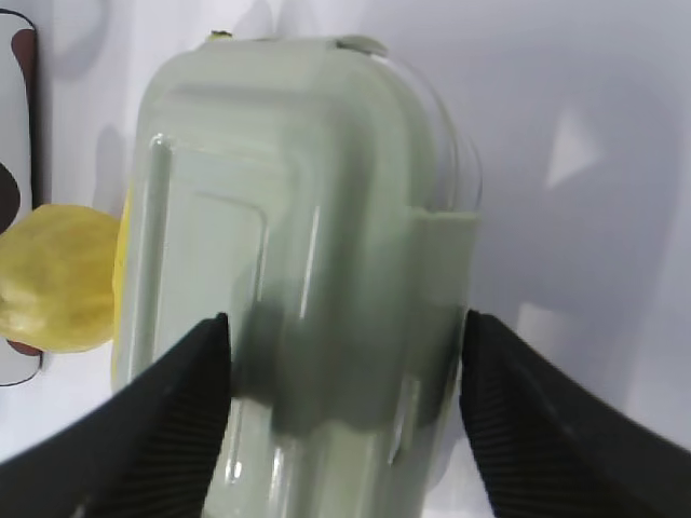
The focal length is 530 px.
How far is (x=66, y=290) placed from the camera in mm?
222

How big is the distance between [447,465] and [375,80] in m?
0.12

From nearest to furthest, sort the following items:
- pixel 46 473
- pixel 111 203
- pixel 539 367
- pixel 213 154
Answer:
pixel 46 473 < pixel 539 367 < pixel 213 154 < pixel 111 203

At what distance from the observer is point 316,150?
10.5cm

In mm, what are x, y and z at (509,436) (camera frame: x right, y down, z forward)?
(28, 34, 92)

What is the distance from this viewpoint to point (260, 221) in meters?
0.12

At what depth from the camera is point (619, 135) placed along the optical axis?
0.419 feet

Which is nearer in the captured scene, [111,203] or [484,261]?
[484,261]

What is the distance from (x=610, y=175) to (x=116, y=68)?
24.9 cm

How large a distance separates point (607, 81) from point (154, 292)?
0.13 m

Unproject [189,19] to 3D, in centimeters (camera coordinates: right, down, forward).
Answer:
(-7.0, -9.7, 23.6)

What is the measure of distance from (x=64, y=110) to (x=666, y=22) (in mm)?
314

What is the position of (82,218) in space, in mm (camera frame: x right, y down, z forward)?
(-118, -9, 238)

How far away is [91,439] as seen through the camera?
7.2cm

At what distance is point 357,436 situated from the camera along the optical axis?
0.352ft

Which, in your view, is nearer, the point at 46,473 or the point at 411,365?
the point at 46,473

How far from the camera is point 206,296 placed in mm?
133

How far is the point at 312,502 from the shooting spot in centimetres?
11.3

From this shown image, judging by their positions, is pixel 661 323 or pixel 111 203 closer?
pixel 661 323

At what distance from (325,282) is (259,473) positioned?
4.9cm

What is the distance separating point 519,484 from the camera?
88 millimetres

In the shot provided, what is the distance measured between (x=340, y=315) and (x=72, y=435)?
1.97 inches

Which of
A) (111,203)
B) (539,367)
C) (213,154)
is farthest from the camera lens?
(111,203)
